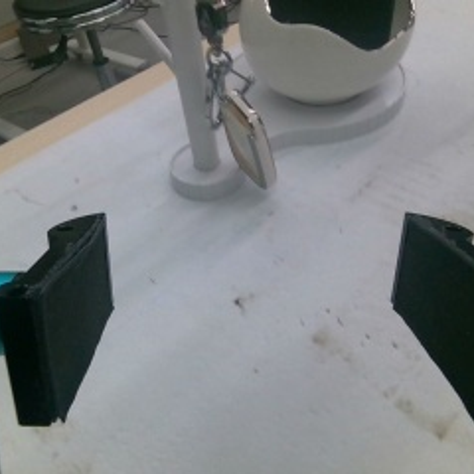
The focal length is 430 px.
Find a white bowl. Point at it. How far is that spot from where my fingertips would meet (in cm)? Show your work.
Where the fingertips would meet: at (252, 265), depth ≈ 11.4 cm
White bowl: at (309, 64), depth ≈ 30.7 cm
Ahead = object depth − fingertip depth = 30.7 − 11.4 = 19.3 cm
Right of the fingertips ≈ 5.8 cm
Down from the fingertips ≈ -13.2 cm
Distance = √(ahead² + right² + down²) = √(19.3² + 5.8² + (-13.2)²) = 24.1 cm
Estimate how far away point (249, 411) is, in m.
0.213
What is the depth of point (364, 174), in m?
0.315
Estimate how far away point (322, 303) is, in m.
0.249
